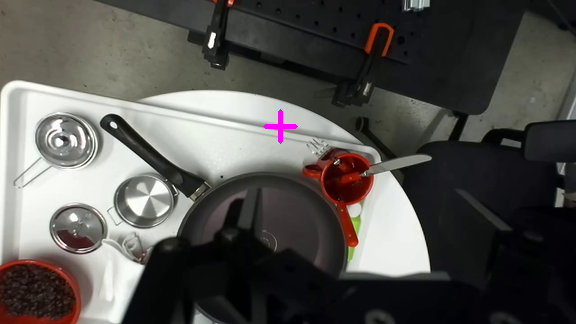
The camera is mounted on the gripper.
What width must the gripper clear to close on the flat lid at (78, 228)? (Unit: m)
0.097
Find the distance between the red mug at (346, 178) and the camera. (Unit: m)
0.575
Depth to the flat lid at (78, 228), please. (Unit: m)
0.600
